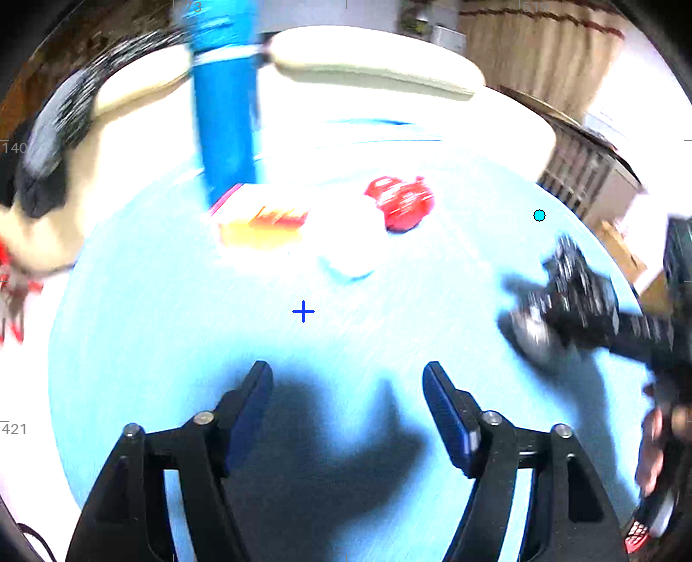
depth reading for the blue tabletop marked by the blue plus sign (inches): 7.3
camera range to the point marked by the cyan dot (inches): 14.0
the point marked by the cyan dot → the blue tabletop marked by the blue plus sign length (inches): 17.0
